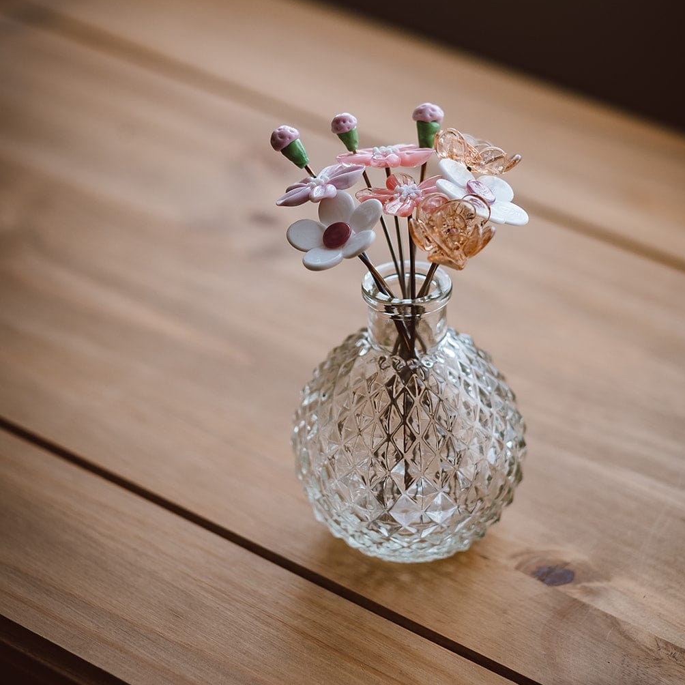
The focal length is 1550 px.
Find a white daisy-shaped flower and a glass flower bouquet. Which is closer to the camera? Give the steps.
White daisy-shaped flower: pixel (335, 231), depth ≈ 52.3 cm
Glass flower bouquet: pixel (405, 368), depth ≈ 57.5 cm
Compare the depths: 52.3 < 57.5
Closer: white daisy-shaped flower
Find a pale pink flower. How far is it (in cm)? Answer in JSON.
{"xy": [389, 155], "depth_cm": 52.3}
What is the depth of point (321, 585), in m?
0.606
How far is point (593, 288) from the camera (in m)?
0.759
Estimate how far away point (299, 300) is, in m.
0.741
